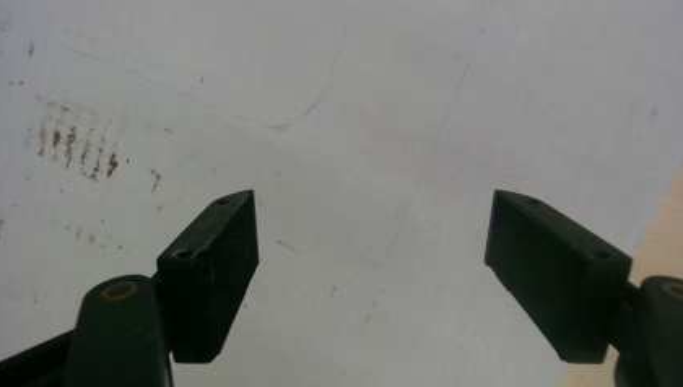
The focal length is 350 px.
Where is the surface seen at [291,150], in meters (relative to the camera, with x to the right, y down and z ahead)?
(-0.030, -0.026, 0.216)

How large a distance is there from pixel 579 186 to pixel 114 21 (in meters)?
0.300

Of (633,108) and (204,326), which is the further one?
(633,108)

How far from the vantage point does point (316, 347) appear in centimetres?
22.6

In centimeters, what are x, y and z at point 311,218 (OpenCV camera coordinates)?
(-1.9, 1.6, 21.8)

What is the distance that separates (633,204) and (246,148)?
0.222 m

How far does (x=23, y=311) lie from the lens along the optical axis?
25.7cm

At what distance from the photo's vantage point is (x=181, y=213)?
231 millimetres

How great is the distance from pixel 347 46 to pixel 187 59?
0.333 ft

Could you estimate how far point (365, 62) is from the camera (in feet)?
0.674

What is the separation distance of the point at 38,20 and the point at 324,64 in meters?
0.199

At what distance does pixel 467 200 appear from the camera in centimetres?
20.4

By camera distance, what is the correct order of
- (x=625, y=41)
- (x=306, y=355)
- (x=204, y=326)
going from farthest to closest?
(x=306, y=355) > (x=625, y=41) > (x=204, y=326)

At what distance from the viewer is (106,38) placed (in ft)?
0.749

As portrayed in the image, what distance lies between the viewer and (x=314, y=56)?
209 mm

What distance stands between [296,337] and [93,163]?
0.180m

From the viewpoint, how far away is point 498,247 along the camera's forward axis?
0.104 meters

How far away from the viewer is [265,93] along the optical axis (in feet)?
0.708

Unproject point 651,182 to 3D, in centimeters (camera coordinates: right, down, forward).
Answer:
(16.5, -0.6, 18.8)

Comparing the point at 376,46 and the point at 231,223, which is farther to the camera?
the point at 376,46

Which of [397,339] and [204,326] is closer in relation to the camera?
[204,326]

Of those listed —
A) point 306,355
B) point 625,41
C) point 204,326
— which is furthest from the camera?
point 306,355

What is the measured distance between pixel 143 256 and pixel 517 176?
242mm
